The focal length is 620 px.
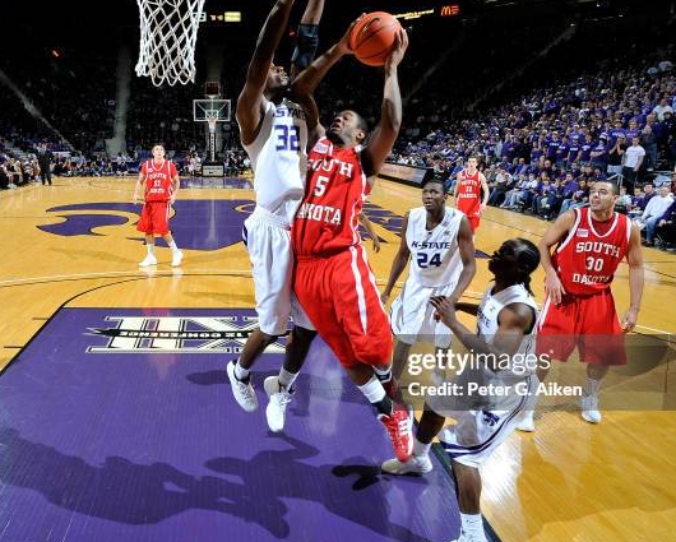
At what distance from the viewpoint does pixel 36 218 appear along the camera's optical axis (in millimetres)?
12817

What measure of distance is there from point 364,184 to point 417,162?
75.3ft

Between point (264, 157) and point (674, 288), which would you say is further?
point (674, 288)

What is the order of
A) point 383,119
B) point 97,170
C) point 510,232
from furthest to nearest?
point 97,170
point 510,232
point 383,119

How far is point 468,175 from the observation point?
8972 millimetres

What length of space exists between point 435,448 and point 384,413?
30.6 inches

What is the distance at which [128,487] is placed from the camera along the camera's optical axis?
323 cm

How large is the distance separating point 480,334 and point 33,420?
2.89 meters

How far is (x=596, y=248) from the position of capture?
13.7 feet

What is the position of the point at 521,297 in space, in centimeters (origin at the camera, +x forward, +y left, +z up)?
(277, -81, -12)

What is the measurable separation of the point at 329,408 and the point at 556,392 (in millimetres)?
1853

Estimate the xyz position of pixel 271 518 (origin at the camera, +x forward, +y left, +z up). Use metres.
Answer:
(3.03, 0.33, -1.21)

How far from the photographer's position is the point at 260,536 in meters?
2.88

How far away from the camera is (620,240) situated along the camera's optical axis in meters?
4.15

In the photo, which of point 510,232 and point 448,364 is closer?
point 448,364

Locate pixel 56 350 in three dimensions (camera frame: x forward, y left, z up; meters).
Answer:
(5.21, 2.39, -0.67)

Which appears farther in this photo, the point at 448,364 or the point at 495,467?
the point at 448,364

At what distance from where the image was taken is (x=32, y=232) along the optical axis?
36.4ft

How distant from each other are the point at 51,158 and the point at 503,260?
26763 millimetres

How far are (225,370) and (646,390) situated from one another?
3.37 m

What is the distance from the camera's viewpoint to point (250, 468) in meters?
3.48

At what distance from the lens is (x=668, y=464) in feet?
12.6

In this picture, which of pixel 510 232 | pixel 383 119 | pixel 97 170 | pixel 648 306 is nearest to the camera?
pixel 383 119
